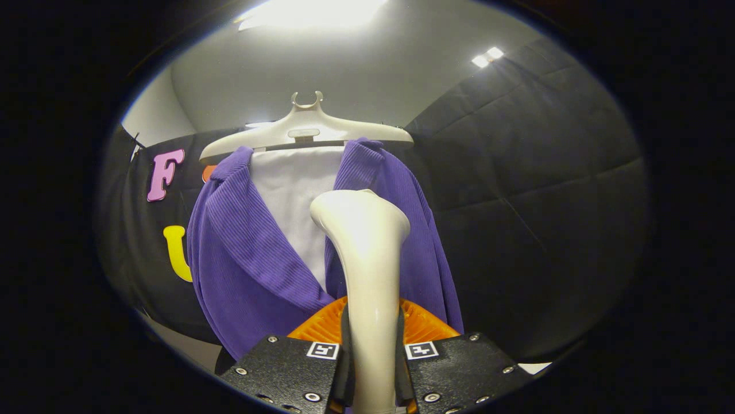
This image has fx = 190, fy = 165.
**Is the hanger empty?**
No, a garment is hanging on it.

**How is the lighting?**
Bright, from overhead lights

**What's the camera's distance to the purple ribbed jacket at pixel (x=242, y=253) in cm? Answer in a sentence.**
That's 15.3cm.

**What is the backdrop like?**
Black fabric-like covering with colorful letters

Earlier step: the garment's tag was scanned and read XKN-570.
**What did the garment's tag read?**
XKN-570

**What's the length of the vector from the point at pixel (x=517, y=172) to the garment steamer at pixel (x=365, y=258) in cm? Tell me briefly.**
Best guess: 56.5cm.

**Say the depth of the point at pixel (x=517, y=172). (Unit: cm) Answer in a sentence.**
I'd estimate 42.9cm.

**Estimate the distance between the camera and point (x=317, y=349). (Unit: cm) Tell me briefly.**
Approximately 6.0cm.

